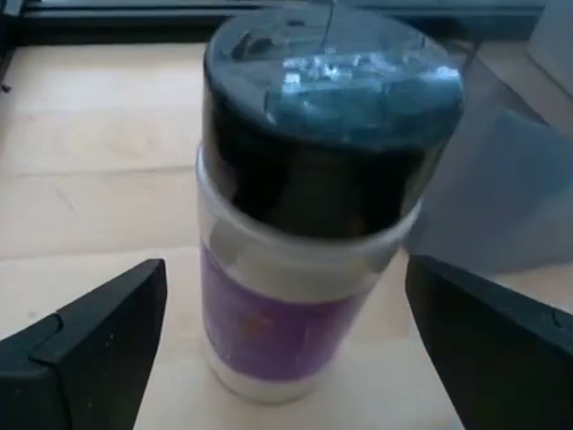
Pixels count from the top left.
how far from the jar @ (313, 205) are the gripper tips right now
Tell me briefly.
Estimated at 0.042 m.
